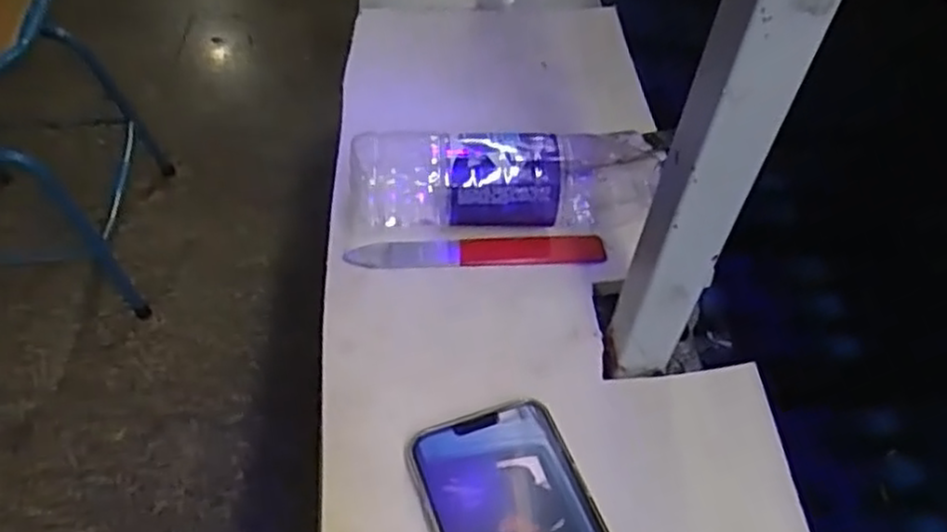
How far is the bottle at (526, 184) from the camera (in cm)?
50.0
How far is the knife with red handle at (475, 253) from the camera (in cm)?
49.2
